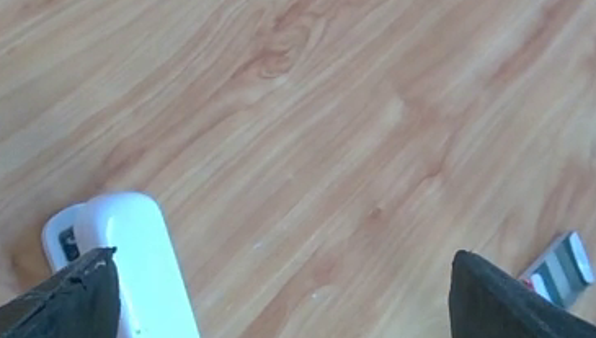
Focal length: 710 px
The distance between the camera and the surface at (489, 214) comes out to 17.6 inches.
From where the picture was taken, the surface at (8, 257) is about 10.3 inches away.
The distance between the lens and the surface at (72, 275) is 4.9 inches.
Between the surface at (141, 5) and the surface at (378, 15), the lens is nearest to the surface at (141, 5).
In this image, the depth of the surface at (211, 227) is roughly 12.6 inches.
